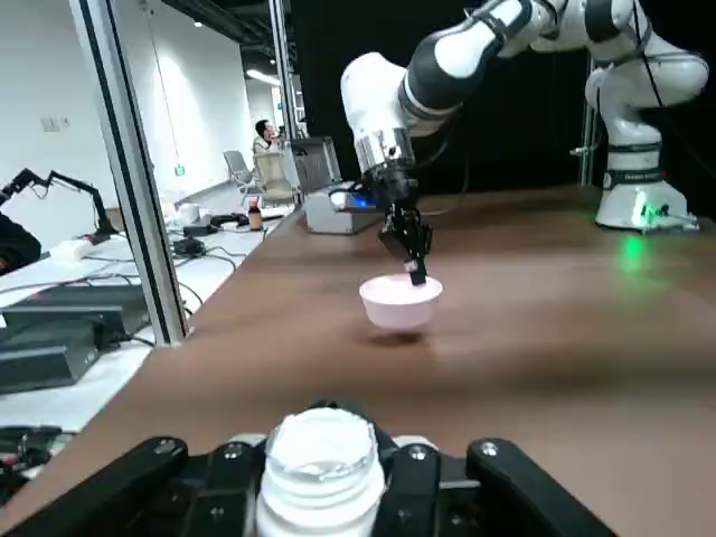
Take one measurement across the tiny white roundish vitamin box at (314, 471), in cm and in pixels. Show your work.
Physical span ≈ 2.8 cm
Edge pixels: (264, 471), (383, 471)
Apparent span = 383 − 264 = 119 px
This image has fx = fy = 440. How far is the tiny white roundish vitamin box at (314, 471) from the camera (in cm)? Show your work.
Depth = focal length × physical span / apparent span = 440 × 2.8 / 119 = 10.4 cm
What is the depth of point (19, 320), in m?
0.75
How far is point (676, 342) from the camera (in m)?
0.57
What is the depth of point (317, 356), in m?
0.63
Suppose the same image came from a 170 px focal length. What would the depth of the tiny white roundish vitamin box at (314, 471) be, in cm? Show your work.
Depth = focal length × physical span / apparent span = 170 × 2.8 / 119 = 4.0 cm
